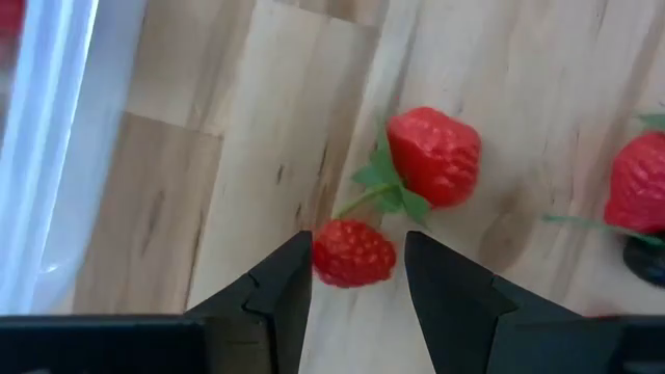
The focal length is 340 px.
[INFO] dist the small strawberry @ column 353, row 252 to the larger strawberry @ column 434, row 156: 0.04m.
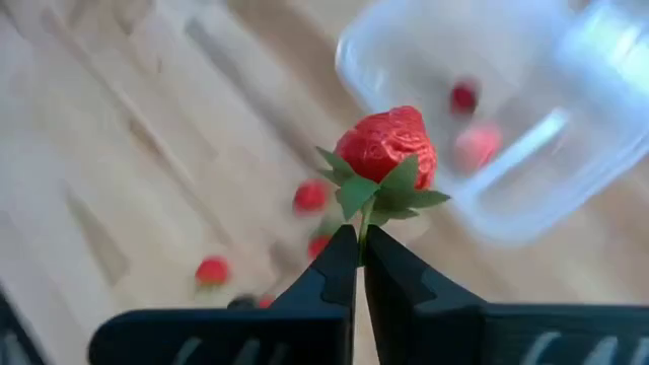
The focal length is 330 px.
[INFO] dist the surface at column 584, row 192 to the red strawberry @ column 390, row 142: 0.16m.
